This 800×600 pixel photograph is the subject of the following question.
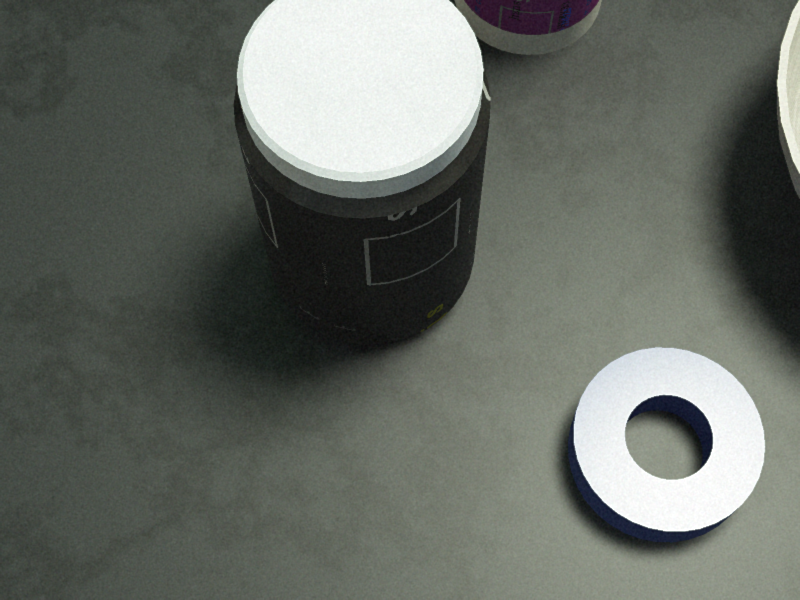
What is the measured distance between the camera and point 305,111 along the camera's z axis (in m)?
0.40

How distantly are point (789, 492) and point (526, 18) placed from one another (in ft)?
0.70

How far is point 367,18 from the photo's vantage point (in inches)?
16.04

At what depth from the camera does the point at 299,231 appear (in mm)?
426

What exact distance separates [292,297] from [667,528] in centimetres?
15.9

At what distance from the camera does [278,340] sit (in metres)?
0.51

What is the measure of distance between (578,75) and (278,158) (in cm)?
20.5

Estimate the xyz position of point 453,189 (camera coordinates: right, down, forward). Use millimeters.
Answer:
(17, -34, 412)

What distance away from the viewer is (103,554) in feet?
1.59

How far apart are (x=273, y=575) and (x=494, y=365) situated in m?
0.12

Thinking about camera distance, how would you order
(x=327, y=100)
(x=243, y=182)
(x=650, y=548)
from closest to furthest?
(x=327, y=100)
(x=650, y=548)
(x=243, y=182)

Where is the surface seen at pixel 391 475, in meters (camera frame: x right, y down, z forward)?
(-0.003, 0.065, 0.494)

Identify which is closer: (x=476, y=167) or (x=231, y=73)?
(x=476, y=167)

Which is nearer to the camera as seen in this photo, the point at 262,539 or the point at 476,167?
the point at 476,167

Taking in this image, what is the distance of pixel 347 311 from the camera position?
0.48m

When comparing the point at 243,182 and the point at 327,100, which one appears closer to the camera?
the point at 327,100

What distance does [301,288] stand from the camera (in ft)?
1.56

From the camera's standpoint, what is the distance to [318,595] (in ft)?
1.57

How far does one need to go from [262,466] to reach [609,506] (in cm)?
12.8

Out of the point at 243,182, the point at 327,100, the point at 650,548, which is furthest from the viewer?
the point at 243,182

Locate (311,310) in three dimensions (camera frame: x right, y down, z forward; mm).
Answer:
(-33, 4, 491)

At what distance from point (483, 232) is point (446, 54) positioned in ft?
0.46

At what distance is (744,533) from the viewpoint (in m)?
0.48
